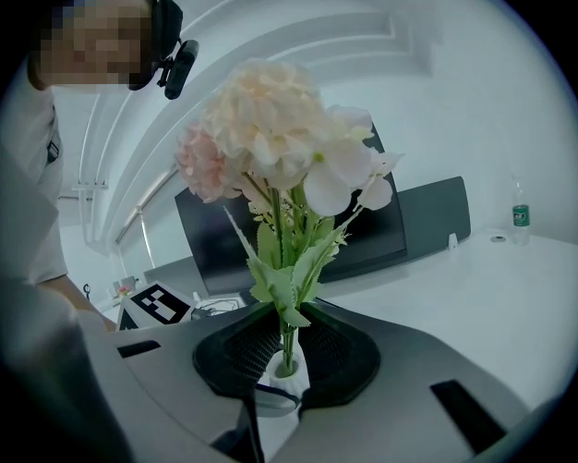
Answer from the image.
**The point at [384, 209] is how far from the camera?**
27.3 centimeters or so.

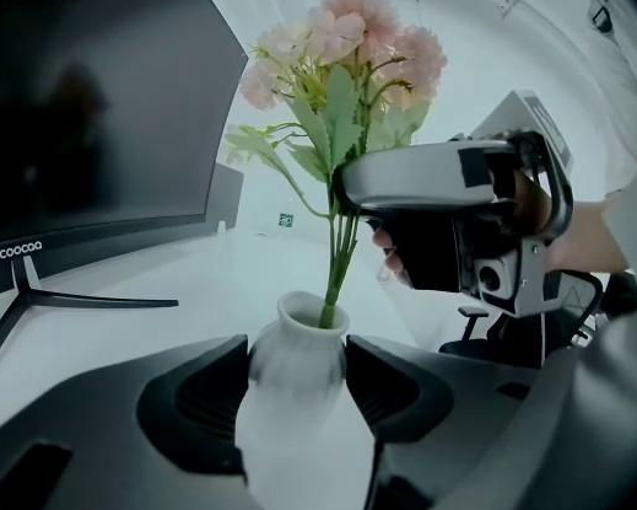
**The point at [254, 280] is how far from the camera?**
37.6 centimeters or so.

